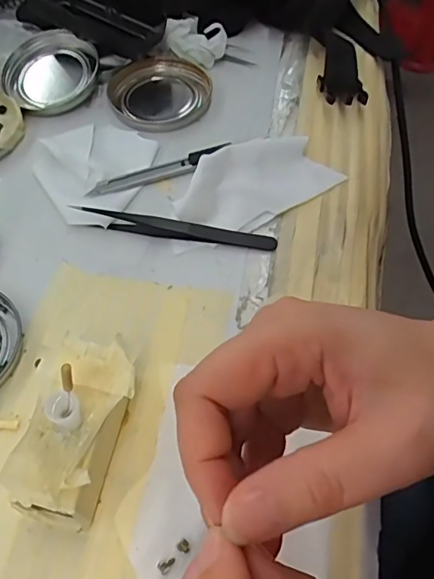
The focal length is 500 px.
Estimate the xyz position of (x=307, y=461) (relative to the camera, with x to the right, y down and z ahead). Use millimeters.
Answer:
(26, 49, 144)

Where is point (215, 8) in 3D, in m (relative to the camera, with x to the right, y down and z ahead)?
(-0.002, -0.236, 0.439)

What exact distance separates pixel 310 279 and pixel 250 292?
36mm

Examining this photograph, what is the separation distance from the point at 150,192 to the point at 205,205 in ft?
0.149

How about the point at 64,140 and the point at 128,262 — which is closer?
the point at 128,262

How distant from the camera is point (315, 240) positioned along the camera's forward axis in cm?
31.6

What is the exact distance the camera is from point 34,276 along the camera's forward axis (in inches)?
12.16

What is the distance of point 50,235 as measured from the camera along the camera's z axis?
0.325m

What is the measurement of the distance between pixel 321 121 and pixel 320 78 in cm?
4.5

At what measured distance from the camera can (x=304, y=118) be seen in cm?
37.6

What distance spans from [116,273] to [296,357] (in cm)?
17.8

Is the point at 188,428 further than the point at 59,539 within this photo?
No

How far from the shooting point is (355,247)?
1.039 ft

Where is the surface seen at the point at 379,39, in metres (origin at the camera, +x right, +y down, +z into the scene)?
(0.129, -0.198, 0.418)

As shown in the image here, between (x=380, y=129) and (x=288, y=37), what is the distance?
0.133 meters

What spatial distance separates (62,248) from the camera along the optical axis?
12.57 inches

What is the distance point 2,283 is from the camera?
1.000ft

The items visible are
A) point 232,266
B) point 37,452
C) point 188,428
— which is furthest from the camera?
point 232,266

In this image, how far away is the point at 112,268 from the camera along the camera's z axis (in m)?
0.312

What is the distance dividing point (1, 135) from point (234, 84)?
18.5 centimetres

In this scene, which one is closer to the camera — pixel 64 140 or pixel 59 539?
pixel 59 539

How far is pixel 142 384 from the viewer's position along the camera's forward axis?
0.879 ft

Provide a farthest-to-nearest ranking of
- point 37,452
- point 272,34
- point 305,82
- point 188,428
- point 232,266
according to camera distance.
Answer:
point 272,34
point 305,82
point 232,266
point 37,452
point 188,428
